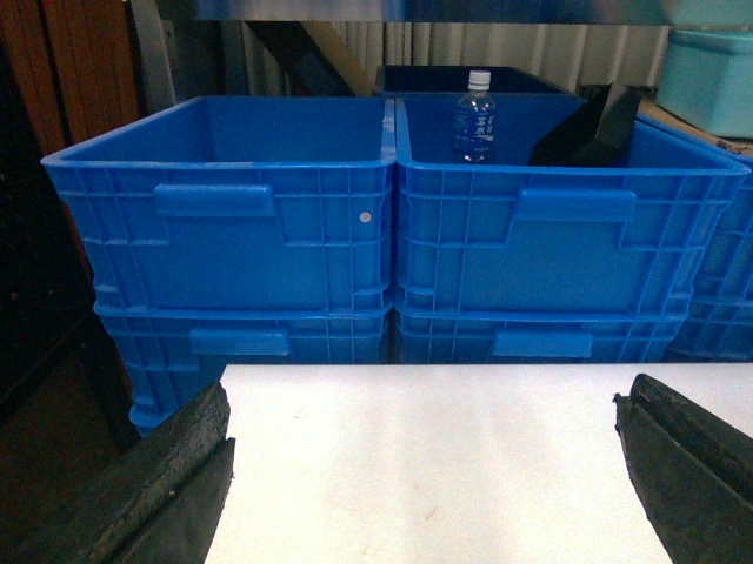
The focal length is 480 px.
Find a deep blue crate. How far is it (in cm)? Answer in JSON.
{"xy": [231, 202], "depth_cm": 41.0}
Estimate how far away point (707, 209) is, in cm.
43.4
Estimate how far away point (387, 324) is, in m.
0.515
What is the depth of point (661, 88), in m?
0.711
